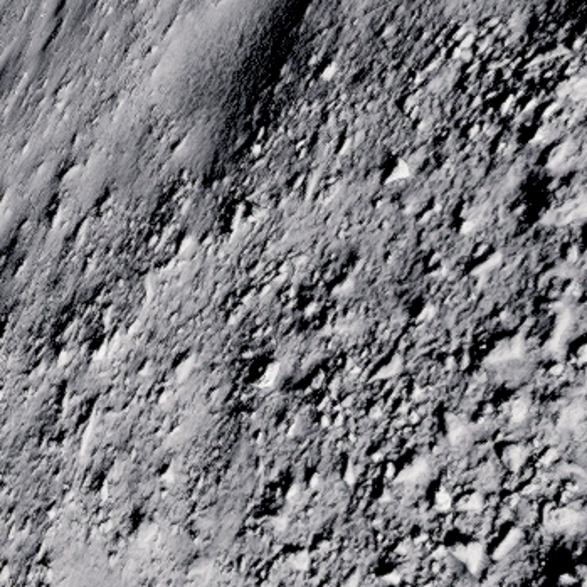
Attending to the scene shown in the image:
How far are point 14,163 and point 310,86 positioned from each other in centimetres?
260

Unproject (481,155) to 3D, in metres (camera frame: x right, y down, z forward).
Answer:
(0.42, -0.31, 1.29)

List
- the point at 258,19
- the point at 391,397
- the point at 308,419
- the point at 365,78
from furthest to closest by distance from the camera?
the point at 258,19 → the point at 365,78 → the point at 308,419 → the point at 391,397

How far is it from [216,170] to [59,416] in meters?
1.16

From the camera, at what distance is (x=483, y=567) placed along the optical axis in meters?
0.99

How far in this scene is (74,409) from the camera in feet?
6.63

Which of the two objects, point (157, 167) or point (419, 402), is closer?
point (419, 402)

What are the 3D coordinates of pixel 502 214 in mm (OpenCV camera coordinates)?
(438, -164, 1214)

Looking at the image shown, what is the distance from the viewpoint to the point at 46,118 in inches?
133

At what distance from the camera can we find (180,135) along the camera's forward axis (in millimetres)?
2185

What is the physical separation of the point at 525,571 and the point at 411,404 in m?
0.36

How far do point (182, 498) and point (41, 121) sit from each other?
2888 millimetres

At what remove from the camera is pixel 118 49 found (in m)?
2.95

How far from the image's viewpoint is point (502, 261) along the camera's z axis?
118 centimetres

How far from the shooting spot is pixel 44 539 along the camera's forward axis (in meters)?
1.87

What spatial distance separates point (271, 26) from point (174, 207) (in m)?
0.75

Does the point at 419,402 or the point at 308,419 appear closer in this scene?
the point at 419,402

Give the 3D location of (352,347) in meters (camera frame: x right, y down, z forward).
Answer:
(0.14, 0.13, 1.33)

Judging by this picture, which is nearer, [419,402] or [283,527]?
[419,402]

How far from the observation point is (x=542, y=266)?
44.2 inches

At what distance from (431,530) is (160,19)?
264cm

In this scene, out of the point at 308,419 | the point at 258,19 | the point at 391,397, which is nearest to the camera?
the point at 391,397

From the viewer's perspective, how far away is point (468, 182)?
4.23ft
